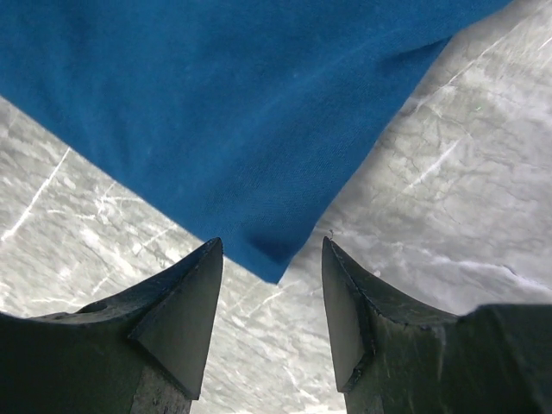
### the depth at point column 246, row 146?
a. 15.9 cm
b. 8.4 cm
a. 15.9 cm

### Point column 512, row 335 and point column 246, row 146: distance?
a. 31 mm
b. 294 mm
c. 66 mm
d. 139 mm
d. 139 mm

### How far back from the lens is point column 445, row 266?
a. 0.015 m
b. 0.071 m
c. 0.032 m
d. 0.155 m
d. 0.155 m

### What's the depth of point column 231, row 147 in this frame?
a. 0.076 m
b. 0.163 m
b. 0.163 m

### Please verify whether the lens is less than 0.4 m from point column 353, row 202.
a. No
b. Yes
b. Yes

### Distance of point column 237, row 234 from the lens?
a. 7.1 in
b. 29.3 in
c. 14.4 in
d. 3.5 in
a. 7.1 in

